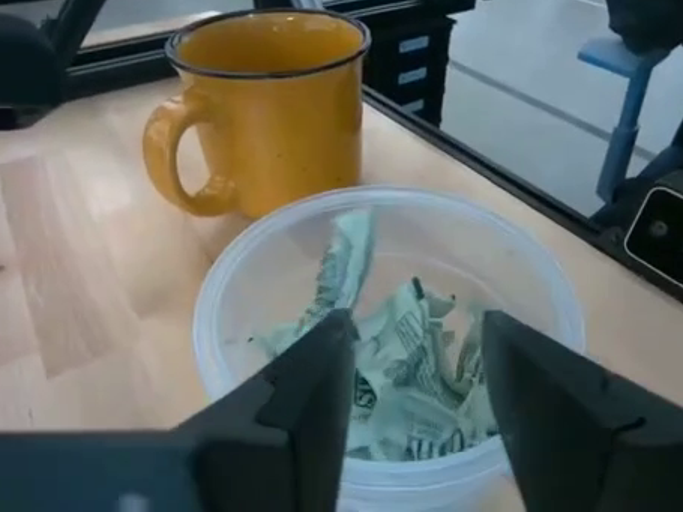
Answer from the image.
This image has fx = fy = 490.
**Question:** Does the mug stretch wider than 55 millimeters?
a: Yes
b: No
**Answer:** a

**Question:** Depth reading at the mug?
a: 232 millimeters
b: 97 millimeters
c: 150 millimeters
**Answer:** a

